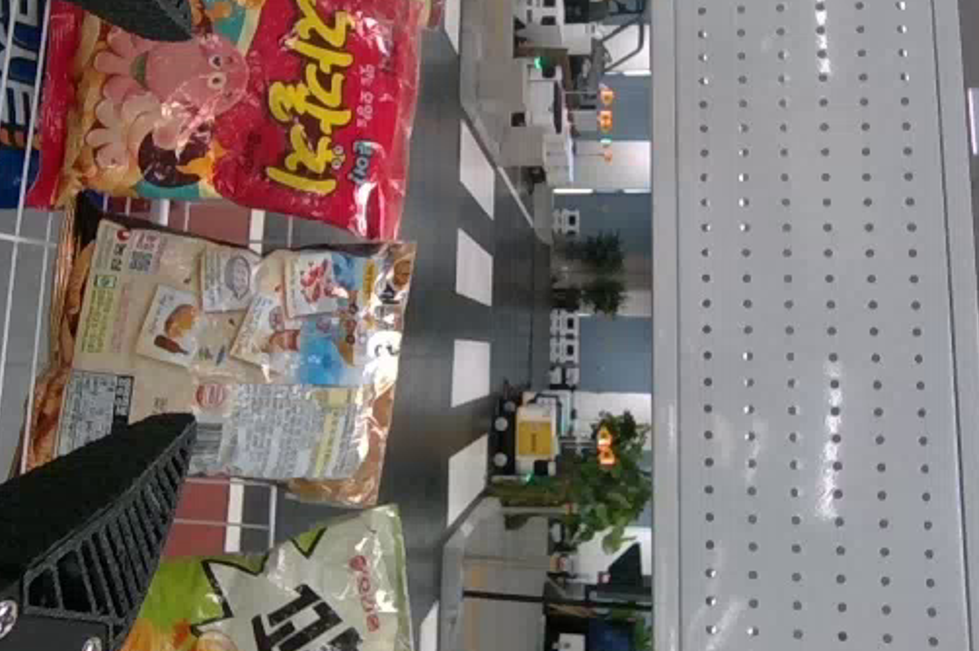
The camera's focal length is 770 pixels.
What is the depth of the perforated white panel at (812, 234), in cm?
45.4
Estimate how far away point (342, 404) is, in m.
0.464
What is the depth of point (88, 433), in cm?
42.9
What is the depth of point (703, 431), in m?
0.465
